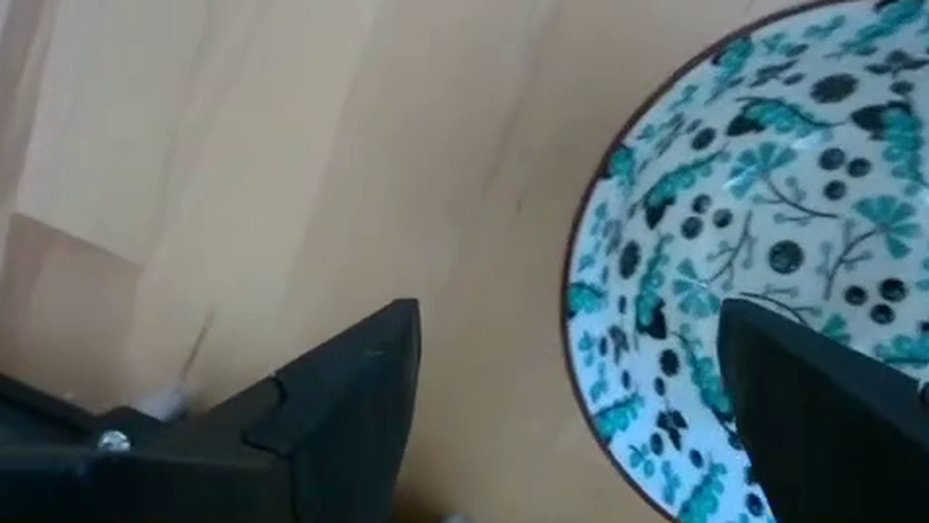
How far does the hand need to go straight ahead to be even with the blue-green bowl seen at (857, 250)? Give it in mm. 73
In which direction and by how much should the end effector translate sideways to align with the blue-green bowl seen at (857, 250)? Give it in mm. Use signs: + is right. 96
